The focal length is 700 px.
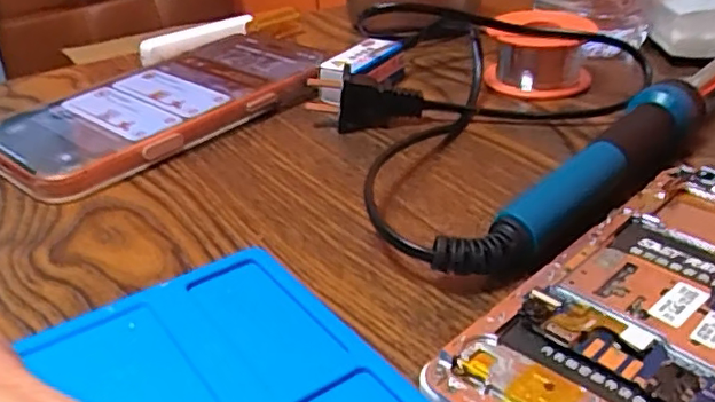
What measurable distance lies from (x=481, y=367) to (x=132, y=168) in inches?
7.25

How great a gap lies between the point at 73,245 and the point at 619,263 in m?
0.18

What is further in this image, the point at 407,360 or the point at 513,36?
the point at 513,36

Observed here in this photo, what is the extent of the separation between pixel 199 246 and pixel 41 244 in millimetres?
58

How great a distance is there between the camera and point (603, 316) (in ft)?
0.57

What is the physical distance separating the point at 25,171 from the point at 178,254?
0.294 feet

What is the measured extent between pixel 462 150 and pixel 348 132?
53 millimetres

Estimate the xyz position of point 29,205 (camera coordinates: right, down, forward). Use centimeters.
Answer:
(-13.1, 0.2, 28.1)

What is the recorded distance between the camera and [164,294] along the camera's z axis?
8.69 inches

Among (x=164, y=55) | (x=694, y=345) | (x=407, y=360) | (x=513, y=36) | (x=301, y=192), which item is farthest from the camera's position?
(x=164, y=55)

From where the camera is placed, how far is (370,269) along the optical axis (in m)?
0.23

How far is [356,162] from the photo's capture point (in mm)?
297

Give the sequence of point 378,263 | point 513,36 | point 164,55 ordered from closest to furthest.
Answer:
point 378,263 → point 513,36 → point 164,55

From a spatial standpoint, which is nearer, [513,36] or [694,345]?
[694,345]

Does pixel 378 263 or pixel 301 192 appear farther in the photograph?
pixel 301 192

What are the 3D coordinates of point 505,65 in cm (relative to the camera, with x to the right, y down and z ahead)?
(7.6, -6.9, 35.9)

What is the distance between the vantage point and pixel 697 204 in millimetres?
229

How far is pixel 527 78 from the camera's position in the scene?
356mm

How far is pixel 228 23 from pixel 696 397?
0.34m

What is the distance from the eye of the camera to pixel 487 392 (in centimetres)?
16.3

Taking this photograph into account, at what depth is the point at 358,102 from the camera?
0.31 meters

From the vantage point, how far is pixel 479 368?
0.17 m

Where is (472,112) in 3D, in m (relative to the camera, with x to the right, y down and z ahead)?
(0.053, -0.041, 0.322)
